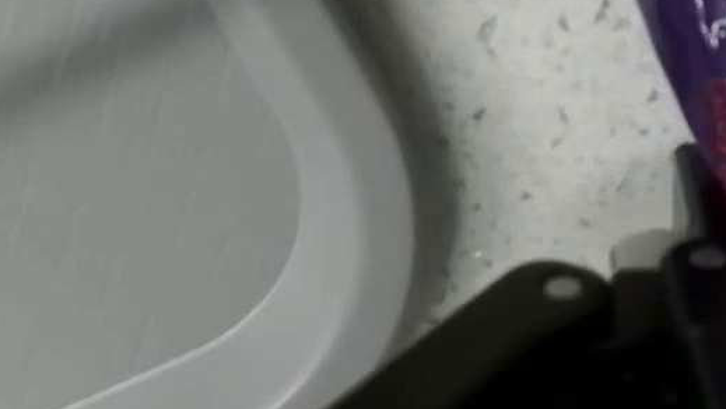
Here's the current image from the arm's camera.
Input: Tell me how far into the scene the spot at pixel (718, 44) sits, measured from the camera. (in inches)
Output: Somewhere near 5 in.
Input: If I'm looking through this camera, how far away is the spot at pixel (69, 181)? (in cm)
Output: Depth: 19 cm.
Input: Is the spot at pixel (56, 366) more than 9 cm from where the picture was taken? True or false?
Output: true
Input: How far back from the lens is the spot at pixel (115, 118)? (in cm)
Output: Roughly 18 cm from the viewpoint.
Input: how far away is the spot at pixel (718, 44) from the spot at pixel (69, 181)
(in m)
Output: I get 0.11 m.
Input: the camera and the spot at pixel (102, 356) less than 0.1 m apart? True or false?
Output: false
